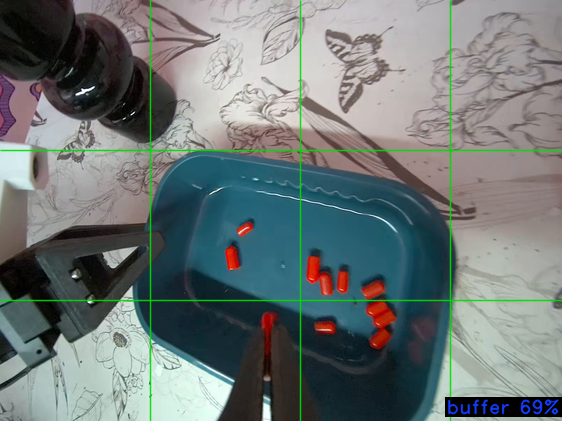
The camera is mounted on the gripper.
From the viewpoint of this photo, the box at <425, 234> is 18.6 centimetres away.
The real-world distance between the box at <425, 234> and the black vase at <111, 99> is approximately 31.4 centimetres.
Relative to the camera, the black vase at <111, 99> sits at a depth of 23.3 centimetres.
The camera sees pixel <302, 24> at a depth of 27.8 centimetres.
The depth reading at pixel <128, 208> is 31.0 centimetres.
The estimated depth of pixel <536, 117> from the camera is 21.0 centimetres.
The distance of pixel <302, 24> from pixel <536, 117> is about 24.0 centimetres.
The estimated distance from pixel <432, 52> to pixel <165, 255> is 32.7 centimetres.
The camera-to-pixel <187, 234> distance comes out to 26.1 centimetres.
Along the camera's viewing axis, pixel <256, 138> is 27.4 centimetres out.
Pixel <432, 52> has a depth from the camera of 23.7 centimetres.
